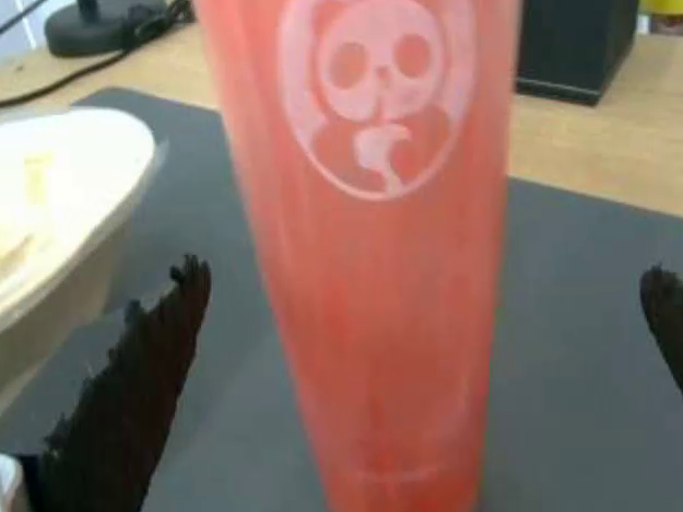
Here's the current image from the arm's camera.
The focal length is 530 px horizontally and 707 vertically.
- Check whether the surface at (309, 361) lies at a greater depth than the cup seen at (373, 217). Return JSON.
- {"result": true}
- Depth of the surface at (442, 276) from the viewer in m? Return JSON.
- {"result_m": 0.110}
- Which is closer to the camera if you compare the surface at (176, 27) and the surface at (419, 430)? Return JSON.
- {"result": "surface at (419, 430)"}
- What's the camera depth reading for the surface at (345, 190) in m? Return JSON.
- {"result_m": 0.099}
